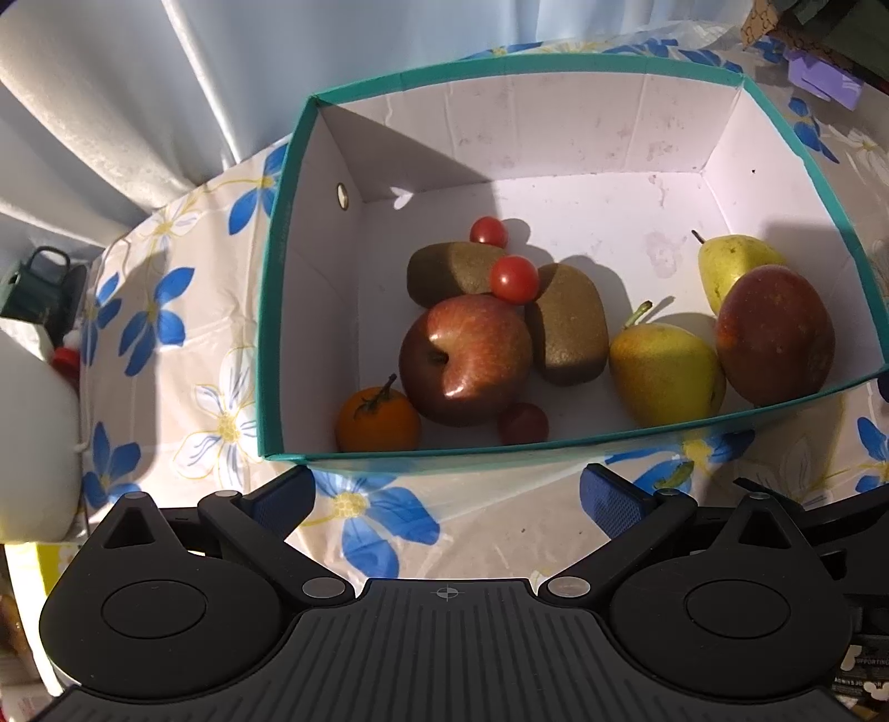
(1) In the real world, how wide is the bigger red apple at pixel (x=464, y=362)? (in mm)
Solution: I'd estimate 65 millimeters.
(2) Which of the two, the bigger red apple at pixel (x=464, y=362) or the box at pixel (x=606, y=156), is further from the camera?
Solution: The box, I'd say.
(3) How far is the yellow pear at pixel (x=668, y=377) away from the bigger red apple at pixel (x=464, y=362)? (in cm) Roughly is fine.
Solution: About 10 centimeters, straight-line.
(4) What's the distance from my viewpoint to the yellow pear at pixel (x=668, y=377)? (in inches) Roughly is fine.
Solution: About 7 inches from the camera.
